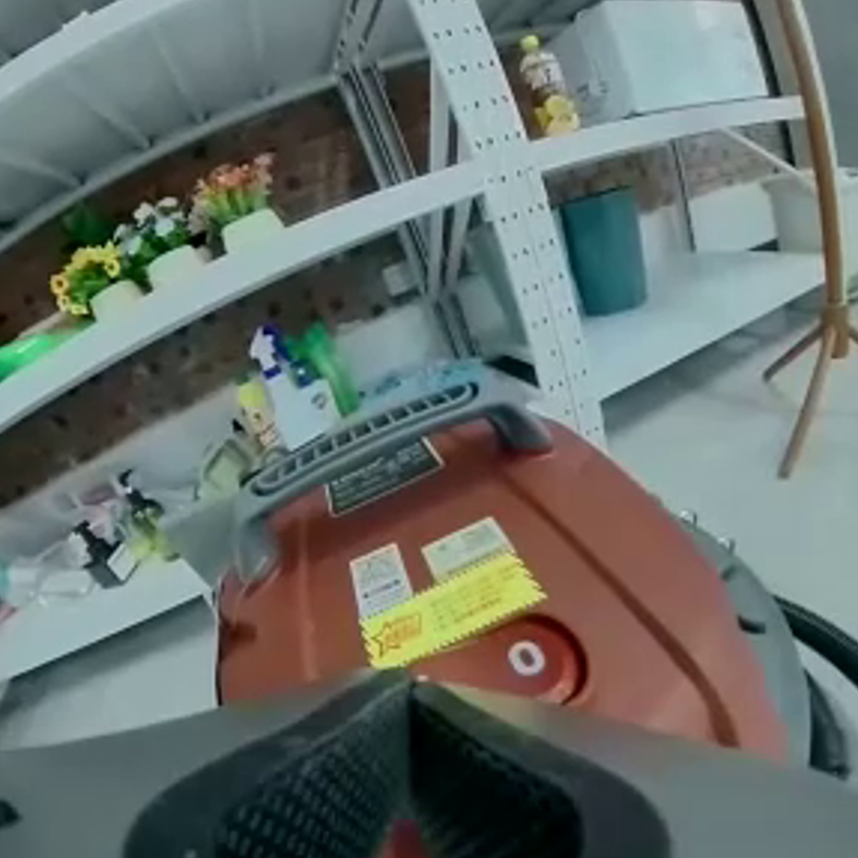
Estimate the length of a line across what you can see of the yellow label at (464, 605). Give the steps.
Physical span ~ 6.0 cm
Edge pixels: (369, 653), (527, 574)
Span in pixels = sqrt((527 - 369)**2 + (653 - 574)**2) = 177 px
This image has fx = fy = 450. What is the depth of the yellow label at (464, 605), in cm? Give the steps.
Distance from the camera = focal length * physical span / span in pixels = 450 * 6.0 / 177 = 15.3 cm
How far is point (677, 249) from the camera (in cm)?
141.6
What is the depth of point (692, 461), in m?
0.78
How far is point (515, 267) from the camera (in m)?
0.69
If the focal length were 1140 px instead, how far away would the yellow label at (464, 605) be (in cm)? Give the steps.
Distance from the camera = focal length * physical span / span in pixels = 1140 * 6.0 / 177 = 38.6 cm
